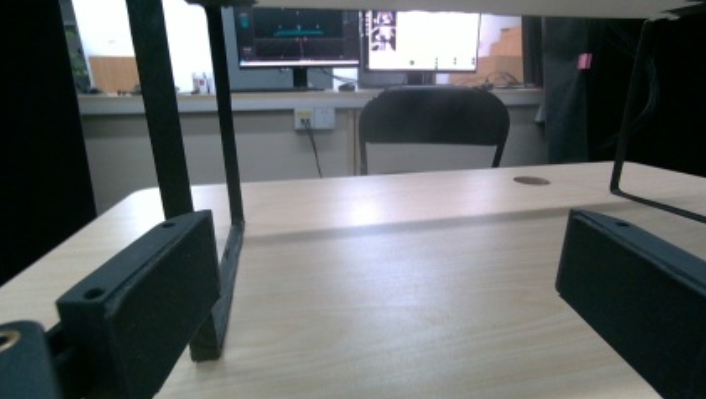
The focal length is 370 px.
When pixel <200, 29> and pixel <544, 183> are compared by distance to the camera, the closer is pixel <544, 183>.
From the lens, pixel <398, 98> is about 1037 millimetres away.
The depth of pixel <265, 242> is 342 millimetres.
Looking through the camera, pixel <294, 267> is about 293 millimetres away.
